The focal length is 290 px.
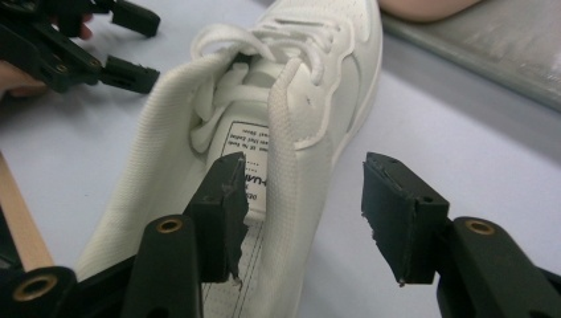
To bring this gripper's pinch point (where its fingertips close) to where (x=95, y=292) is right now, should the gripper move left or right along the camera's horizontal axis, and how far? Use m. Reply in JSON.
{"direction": "left", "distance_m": 0.048}

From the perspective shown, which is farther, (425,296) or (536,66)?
(536,66)

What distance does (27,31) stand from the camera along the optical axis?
19.3 centimetres

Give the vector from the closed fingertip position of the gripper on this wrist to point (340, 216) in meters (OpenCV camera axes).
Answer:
(0.029, 0.027, 0.063)

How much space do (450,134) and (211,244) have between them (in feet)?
0.602

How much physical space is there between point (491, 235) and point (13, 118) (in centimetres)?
35.0

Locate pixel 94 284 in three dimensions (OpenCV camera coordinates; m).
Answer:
(-0.039, 0.026, 0.060)

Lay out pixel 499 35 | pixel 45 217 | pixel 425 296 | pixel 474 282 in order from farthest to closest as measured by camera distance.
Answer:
1. pixel 499 35
2. pixel 45 217
3. pixel 425 296
4. pixel 474 282

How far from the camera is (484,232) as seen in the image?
0.066m

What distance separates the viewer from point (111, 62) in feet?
0.710

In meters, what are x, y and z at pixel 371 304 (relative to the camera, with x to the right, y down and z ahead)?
(0.049, 0.076, 0.151)

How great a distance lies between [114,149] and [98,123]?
0.035 meters

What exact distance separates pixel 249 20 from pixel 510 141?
9.45 inches

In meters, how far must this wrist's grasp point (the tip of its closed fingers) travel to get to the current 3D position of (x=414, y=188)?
0.045

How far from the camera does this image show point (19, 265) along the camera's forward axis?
0.191 metres

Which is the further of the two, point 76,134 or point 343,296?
point 76,134

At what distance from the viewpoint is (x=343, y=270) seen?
16.1 cm

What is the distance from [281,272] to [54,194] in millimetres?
195

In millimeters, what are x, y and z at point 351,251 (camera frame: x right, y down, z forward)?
(42, 53, 165)

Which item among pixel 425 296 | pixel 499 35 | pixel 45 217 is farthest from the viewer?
pixel 499 35

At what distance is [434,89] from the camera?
0.696 feet

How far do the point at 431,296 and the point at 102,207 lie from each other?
0.215 m

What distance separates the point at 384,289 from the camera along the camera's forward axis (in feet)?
0.504

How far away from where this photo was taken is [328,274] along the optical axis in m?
0.161

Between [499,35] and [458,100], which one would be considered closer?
[458,100]

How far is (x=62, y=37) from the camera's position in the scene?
0.676 ft

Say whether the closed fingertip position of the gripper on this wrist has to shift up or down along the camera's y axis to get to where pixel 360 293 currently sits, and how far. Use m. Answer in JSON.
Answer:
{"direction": "down", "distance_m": 0.064}
